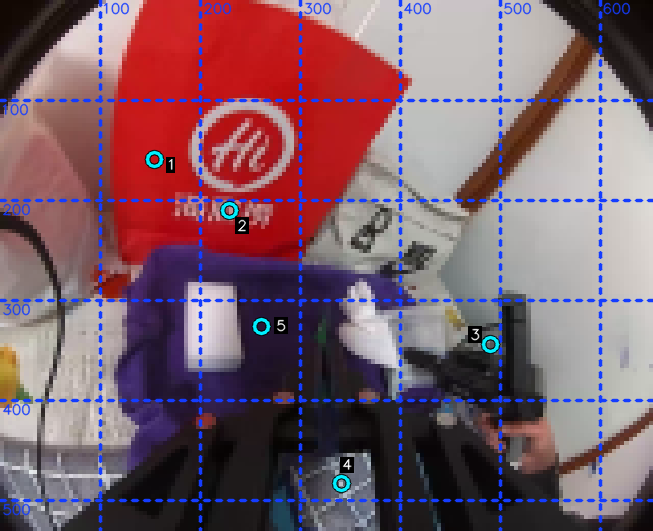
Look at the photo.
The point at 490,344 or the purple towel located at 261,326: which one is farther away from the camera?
I think the point at 490,344.
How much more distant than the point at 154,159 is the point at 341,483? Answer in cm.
It's 4.6 cm farther away.
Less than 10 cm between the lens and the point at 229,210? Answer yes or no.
No.
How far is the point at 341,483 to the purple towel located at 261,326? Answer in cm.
Around 18.9 cm, point to point.
